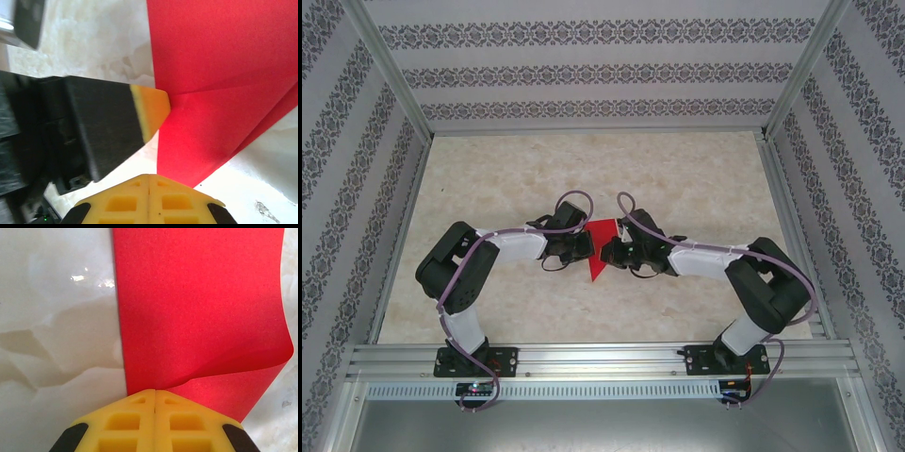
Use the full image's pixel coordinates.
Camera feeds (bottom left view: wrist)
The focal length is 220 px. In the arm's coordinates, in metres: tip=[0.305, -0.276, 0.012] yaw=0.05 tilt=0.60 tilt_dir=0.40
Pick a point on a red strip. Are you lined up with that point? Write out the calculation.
Red strip: at (201, 286)
Where the gripper would land if it went straight down: (153, 399)
Offset right in the image ≈ 0.023 m
Offset up in the image ≈ 0.047 m
Image right, in the arm's axes = (cos(yaw), sin(yaw)) = (cos(0.05), sin(0.05)) = (0.999, 0.050)
Image up, in the arm's axes = (-sin(yaw), cos(yaw)) = (-0.050, 0.999)
Move = offset right * image right + offset up * image up = 0.023 * (0.999, 0.050) + 0.047 * (-0.050, 0.999) = (0.021, 0.048) m
Goal = tip + move = (0.305, -0.276) + (0.021, 0.048) = (0.326, -0.228) m
Distance to move = sqrt(0.021^2 + 0.048^2) = 0.052 m
Lined up (within 0.02 m)? 0.052 >= 0.02, so no
